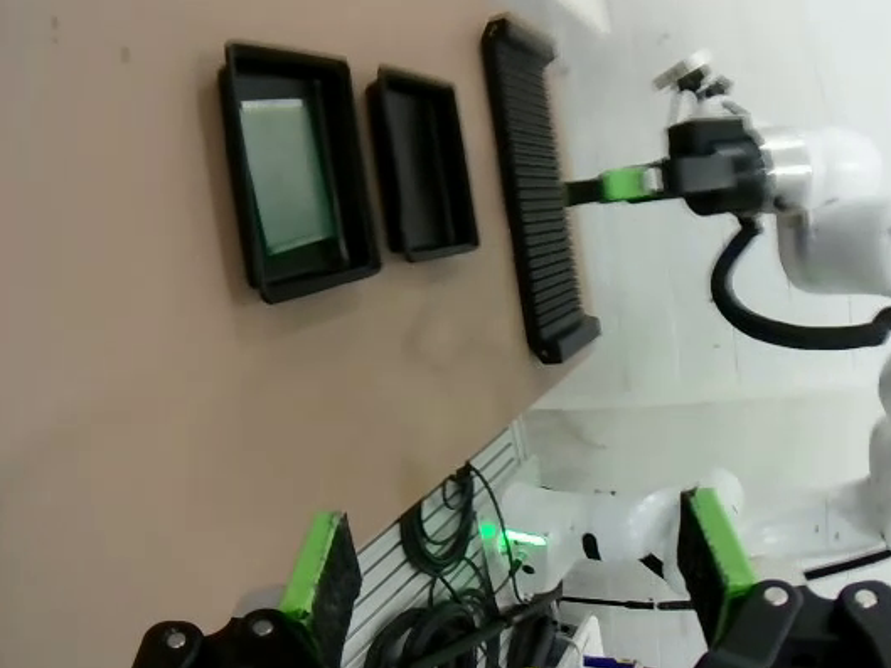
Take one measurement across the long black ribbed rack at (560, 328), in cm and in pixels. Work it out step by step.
True size: about 46.8 cm
Opposite edges: (511, 20), (567, 357)
Apparent size = sqrt((567 - 511)^2 + (357 - 20)^2) = 342 px
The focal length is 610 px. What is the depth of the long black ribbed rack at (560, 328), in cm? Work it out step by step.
Distance from the camera = focal length * true size / apparent size = 610 * 46.8 / 342 = 83.5 cm
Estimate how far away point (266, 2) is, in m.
0.416
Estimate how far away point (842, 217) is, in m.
0.515
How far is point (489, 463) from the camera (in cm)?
96.4
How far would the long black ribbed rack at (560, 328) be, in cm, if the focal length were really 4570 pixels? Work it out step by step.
Distance from the camera = focal length * true size / apparent size = 4570 * 46.8 / 342 = 625.4 cm
